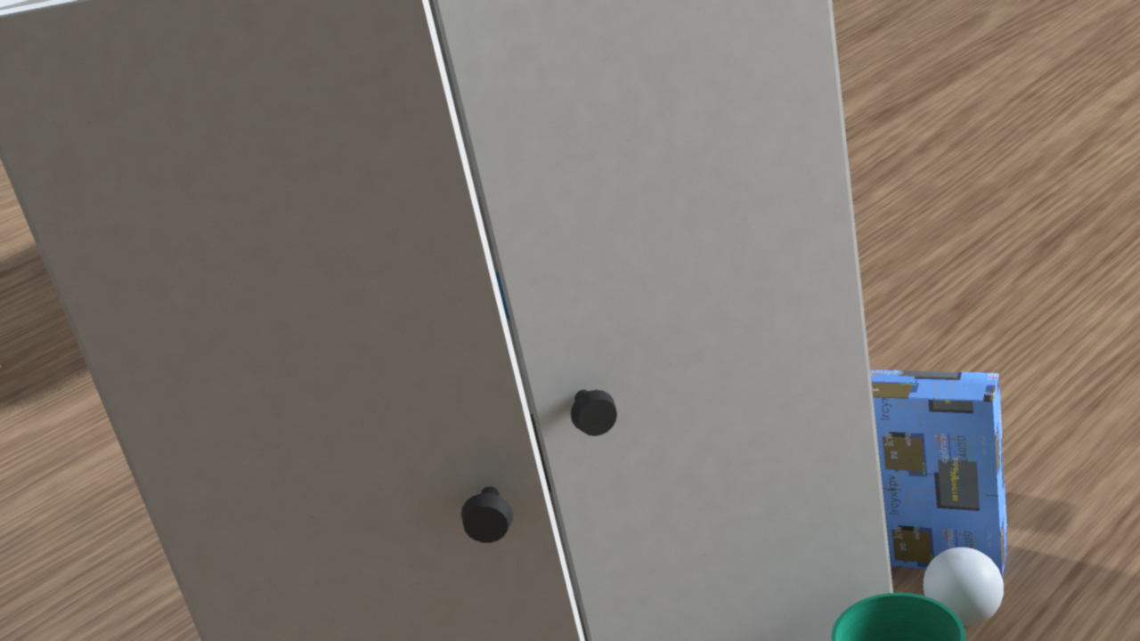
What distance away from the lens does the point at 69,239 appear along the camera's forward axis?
2.167 feet

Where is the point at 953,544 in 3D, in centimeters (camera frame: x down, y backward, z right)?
(17.3, -102.7, 29.6)

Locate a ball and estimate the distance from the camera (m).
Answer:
(964, 584), 0.955 m

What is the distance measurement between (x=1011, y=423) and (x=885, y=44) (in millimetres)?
1146

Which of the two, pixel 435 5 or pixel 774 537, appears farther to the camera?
pixel 774 537

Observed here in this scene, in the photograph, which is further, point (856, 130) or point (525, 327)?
point (856, 130)

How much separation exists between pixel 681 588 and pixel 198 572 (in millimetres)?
312

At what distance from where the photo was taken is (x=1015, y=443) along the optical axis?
3.839 feet

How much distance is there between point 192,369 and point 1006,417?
2.584 ft

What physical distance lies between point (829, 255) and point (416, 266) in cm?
28.0

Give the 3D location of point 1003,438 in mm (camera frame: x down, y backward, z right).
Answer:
(105, -1181, 384)

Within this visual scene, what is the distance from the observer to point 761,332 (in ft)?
2.689

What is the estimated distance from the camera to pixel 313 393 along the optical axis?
0.698 metres

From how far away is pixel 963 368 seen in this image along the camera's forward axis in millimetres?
1293

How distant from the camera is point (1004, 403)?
4.026ft

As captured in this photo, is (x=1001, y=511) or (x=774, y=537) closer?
(x=774, y=537)

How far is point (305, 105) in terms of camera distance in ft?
2.047

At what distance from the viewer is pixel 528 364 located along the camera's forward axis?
776 mm
